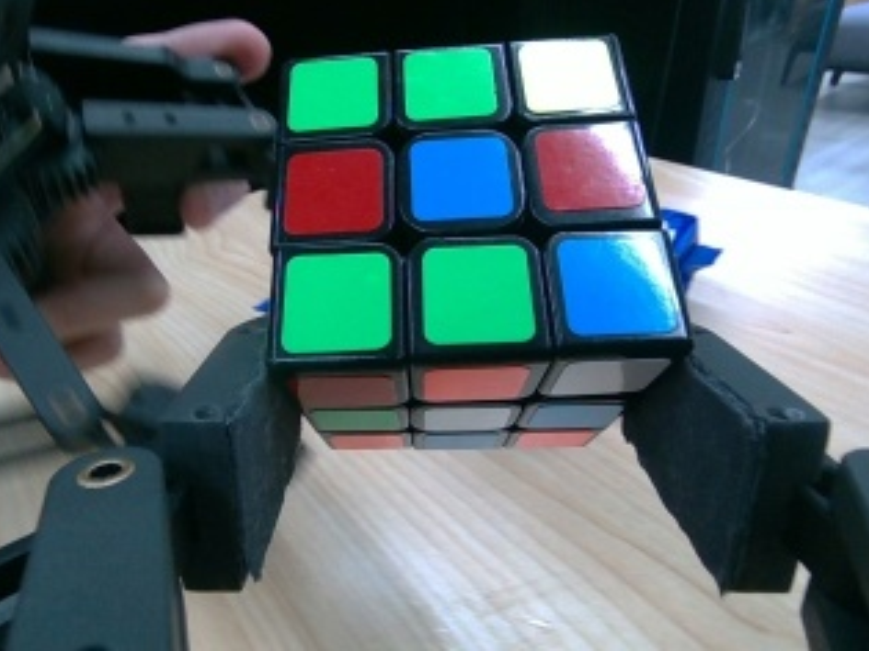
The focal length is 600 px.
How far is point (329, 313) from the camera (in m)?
0.08
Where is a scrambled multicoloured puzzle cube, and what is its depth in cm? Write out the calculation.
Location: (478, 315)
Edge pixels: (277, 259), (665, 237)
Size in the image = √((665 - 277)² + (259 - 237)²) = 389 px
Real size ≈ 5.5 cm
Distance from the camera = focal length · real size / size in the image = 600 · 5.5 / 389 = 8.5 cm
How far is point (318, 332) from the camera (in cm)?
8.1
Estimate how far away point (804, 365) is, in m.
0.27
